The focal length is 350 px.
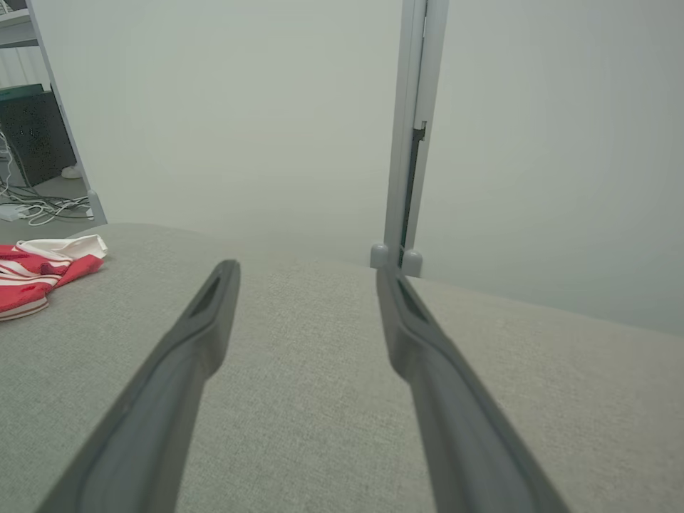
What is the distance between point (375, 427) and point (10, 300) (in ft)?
1.322

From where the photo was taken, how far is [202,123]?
0.778 meters

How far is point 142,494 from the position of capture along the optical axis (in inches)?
1.94

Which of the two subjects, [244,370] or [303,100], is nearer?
[244,370]

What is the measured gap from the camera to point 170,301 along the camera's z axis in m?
0.376

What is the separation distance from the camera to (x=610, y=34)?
18.49 inches

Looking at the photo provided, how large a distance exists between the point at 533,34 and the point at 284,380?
56.6cm

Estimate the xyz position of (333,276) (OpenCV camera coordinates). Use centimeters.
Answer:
(-1.2, 2.5, 44.2)

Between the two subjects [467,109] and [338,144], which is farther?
[338,144]

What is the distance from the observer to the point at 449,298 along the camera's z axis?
1.342ft

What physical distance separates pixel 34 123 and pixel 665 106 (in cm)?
242.2

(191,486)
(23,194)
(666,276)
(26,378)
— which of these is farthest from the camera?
(23,194)

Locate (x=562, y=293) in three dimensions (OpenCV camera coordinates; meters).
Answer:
(0.399, 0.066, 0.663)

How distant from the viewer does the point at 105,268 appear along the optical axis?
0.440 metres

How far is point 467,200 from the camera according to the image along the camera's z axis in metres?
0.648

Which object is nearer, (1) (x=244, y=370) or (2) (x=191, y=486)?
(2) (x=191, y=486)

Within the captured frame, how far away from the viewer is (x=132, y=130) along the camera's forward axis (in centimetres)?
86.8

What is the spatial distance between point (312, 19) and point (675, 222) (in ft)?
2.172

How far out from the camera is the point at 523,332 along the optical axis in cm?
36.0

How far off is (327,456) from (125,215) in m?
1.099

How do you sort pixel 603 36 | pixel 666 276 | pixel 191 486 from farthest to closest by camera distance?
pixel 666 276, pixel 603 36, pixel 191 486

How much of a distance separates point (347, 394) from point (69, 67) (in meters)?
1.116

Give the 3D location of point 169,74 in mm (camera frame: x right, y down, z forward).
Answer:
(-394, -416, 746)
